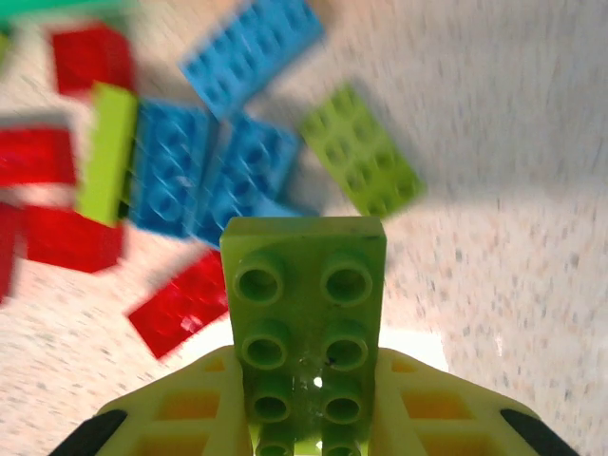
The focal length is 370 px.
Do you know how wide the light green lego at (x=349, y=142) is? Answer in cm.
Around 3.2 cm

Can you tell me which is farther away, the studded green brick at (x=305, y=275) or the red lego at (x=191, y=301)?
The red lego

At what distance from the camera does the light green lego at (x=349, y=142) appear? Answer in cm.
Around 17.3 cm

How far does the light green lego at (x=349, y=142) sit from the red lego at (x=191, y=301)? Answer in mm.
Around 112 mm

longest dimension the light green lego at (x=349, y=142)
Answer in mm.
Around 60 mm

